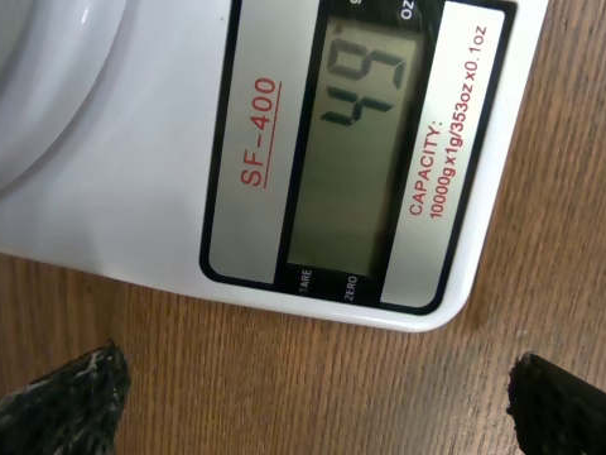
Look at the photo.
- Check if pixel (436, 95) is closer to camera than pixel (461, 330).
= Yes.
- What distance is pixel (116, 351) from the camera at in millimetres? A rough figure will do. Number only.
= 93
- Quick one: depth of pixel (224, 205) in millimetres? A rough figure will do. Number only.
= 91
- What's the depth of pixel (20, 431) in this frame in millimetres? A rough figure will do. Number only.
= 64
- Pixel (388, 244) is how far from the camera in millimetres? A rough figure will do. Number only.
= 91
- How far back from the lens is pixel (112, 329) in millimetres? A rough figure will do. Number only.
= 128
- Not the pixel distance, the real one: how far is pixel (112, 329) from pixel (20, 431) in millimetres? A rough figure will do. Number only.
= 67
